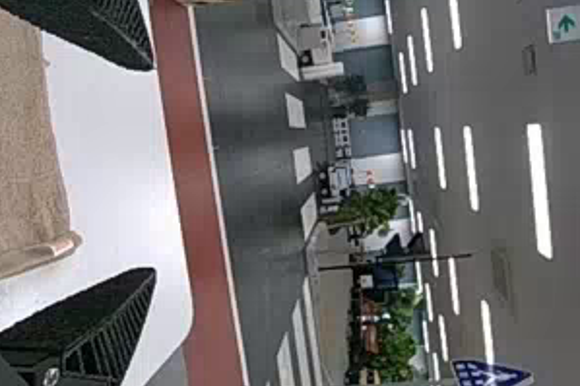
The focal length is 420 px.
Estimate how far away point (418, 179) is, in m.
8.67
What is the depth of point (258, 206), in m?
4.47
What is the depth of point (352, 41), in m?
9.32
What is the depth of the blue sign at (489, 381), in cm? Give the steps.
Actual span ≈ 45.8 cm
Edges: (458, 381), (532, 381)
Apparent span = 532 - 458 = 74 px
Distance = focal length · actual span / apparent span = 420 · 45.8 / 74 = 259.9 cm
